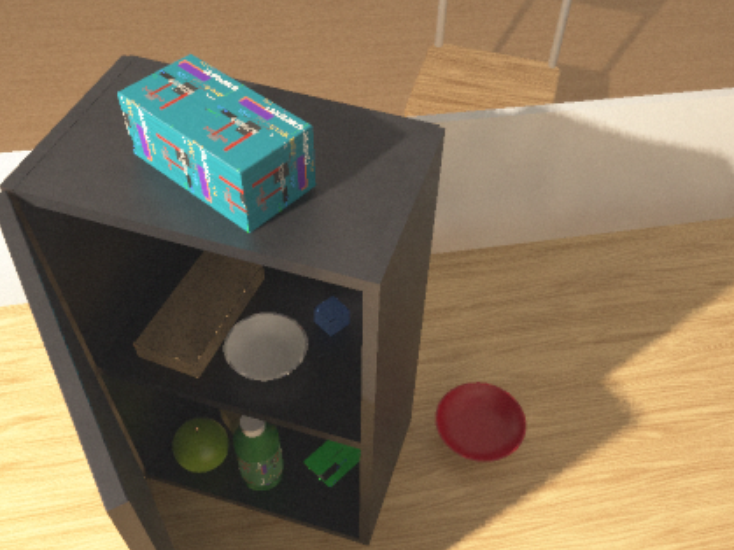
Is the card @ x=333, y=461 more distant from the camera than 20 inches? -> Yes.
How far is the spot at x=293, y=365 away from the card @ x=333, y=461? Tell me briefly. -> About 10.5 inches.
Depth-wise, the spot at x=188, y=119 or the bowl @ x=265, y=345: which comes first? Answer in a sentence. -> The spot at x=188, y=119 is nearer the lens.
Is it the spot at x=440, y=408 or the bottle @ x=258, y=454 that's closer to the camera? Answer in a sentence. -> The bottle @ x=258, y=454 is nearer.
